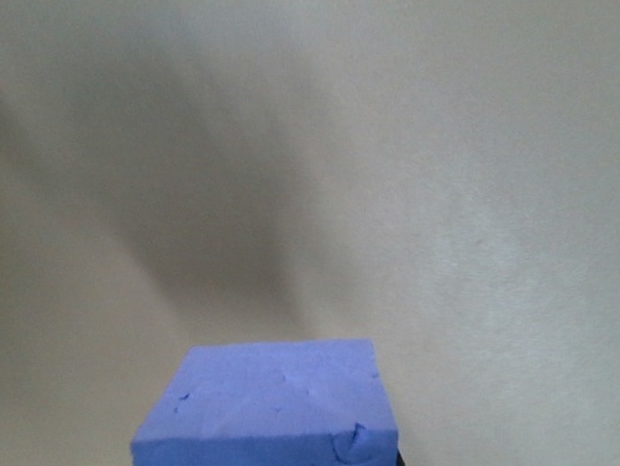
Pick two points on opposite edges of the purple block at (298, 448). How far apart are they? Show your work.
True size ≈ 6.2 cm
Endpoints: (132, 448), (397, 448)
Apparent size = 397 - 132 = 265 px
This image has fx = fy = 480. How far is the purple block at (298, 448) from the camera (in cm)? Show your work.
Depth = focal length * true size / apparent size = 480 * 6.2 / 265 = 11.2 cm
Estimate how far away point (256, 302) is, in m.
0.27
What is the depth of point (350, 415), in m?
0.12
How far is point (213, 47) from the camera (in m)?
0.24
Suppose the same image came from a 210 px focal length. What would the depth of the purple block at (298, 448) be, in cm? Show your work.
Depth = focal length * true size / apparent size = 210 * 6.2 / 265 = 4.9 cm
